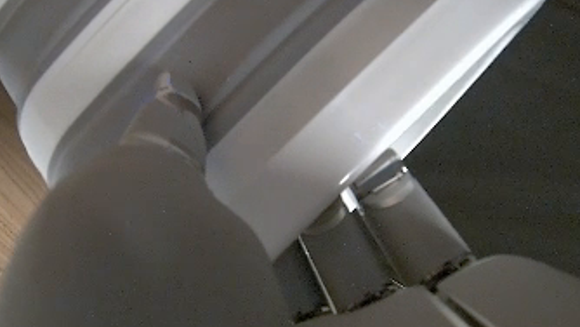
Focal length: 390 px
please estimate depth for the spot at pixel (528, 186)
(in inches) A rough figure will do.
25
If you stretched a string from the spot at pixel (520, 80) straight to the spot at pixel (500, 237), how long would it be in inches? A rough figure will do.
12
Between the spot at pixel (520, 244) and the spot at pixel (551, 167), what's closest to the camera?
spot at pixel (551, 167)
Which is closest to the camera between the spot at pixel (483, 240) and the spot at pixel (462, 110)?
spot at pixel (462, 110)
Depth estimate for the spot at pixel (500, 237), please. (in inches) A rough figure will do.
29
what depth is the spot at pixel (520, 80) at
(in inches) A rough figure will do.
21
